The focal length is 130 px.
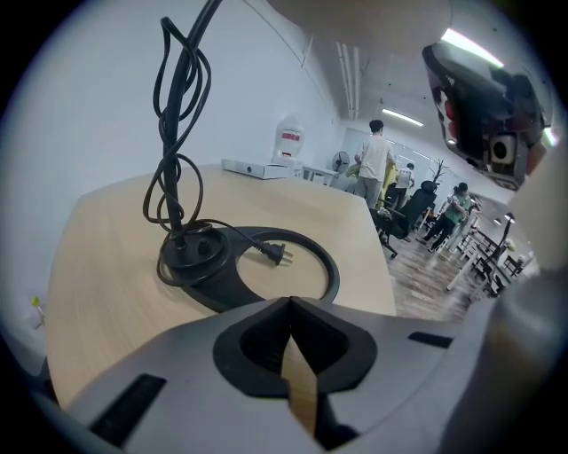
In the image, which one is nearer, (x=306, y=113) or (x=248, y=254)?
(x=248, y=254)

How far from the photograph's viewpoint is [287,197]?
1.415 feet

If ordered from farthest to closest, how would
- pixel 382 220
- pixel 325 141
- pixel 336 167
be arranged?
pixel 336 167
pixel 325 141
pixel 382 220

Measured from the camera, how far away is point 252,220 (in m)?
0.26

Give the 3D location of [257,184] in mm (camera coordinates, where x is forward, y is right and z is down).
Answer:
(503, -108, -174)

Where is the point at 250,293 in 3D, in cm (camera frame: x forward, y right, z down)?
(12.1, -3.4, 6.2)

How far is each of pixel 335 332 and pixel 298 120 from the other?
1.69 m

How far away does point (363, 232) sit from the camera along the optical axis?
31.0 cm

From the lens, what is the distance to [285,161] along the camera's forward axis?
1450 mm

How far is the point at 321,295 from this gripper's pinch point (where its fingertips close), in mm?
53

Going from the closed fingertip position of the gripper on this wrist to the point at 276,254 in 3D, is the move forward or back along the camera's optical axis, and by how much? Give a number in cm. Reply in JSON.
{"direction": "forward", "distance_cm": 5.8}

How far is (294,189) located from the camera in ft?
1.75

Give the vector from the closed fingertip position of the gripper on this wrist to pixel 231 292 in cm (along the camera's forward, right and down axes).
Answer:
(0.6, -6.0, 0.7)

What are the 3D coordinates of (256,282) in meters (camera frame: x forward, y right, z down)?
(0.146, -0.034, 0.061)

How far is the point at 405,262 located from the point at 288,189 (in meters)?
2.14

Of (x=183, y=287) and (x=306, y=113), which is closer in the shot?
(x=183, y=287)

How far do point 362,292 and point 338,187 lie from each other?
505.2cm

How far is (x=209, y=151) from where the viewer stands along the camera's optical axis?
2.582 feet

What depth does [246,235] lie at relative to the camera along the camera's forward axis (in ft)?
0.58

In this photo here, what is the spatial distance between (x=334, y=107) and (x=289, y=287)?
14.305 ft

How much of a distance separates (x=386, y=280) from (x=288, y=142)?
5.285ft

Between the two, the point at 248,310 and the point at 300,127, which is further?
the point at 300,127

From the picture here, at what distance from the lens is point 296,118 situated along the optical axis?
1198 millimetres

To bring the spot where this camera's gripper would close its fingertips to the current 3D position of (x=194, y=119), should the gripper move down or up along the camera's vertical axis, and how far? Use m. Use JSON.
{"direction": "up", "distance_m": 0.142}

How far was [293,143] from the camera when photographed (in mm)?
1371

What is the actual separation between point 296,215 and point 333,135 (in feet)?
14.82

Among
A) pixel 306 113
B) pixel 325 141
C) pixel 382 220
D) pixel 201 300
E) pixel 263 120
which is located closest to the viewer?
pixel 201 300
